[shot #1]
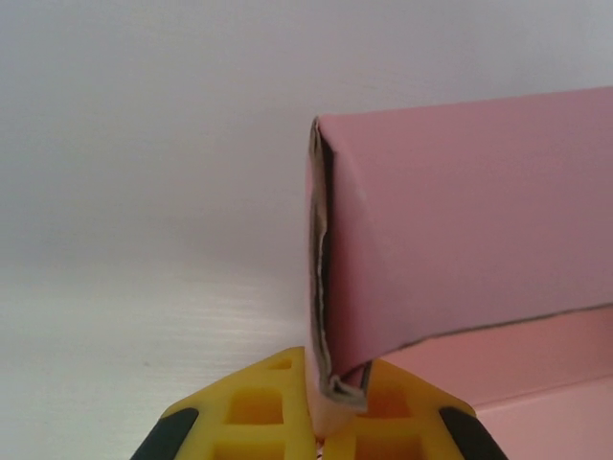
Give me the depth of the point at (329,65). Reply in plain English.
0.182 metres or so.
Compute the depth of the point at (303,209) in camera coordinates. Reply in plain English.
Estimated at 0.174 metres.
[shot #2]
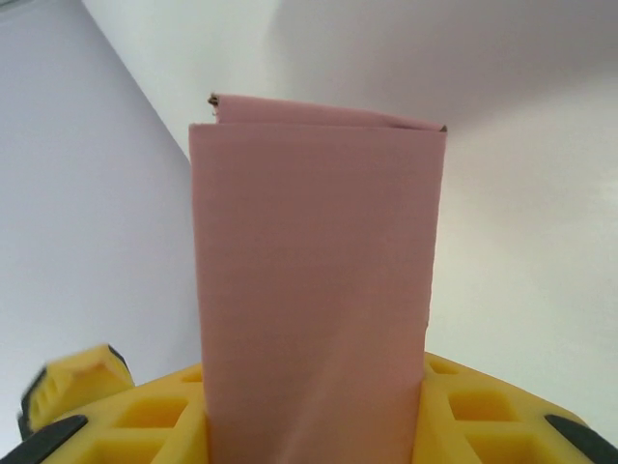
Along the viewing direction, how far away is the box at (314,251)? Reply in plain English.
Approximately 0.063 metres.
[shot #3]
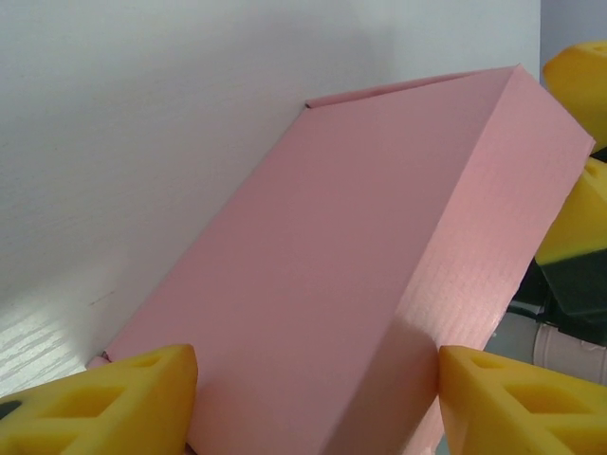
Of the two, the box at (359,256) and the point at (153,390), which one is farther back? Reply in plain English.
I think the box at (359,256).
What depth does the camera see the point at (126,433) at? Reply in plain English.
That's 0.061 metres.
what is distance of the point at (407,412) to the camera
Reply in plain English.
Roughly 0.085 metres.
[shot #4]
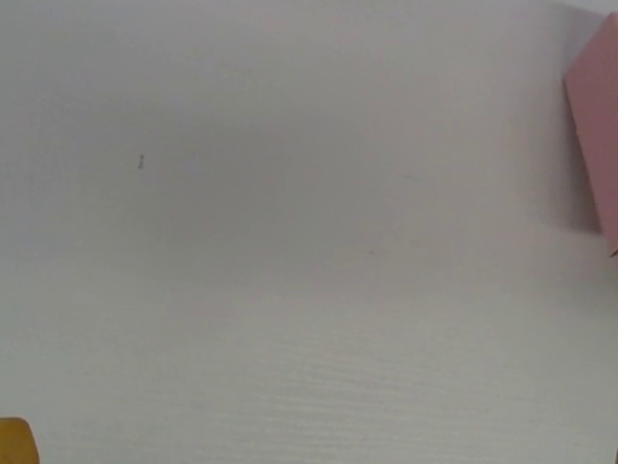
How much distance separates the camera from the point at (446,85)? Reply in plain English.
Looks like 0.268 metres.
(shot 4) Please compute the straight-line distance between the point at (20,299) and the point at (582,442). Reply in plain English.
Just about 0.235 metres.
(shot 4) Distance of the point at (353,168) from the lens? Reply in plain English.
Depth: 0.250 metres.
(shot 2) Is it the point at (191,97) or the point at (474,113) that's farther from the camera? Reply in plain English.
The point at (191,97) lies farther out.
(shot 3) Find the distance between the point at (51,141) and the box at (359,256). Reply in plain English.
Looks like 0.098 metres.
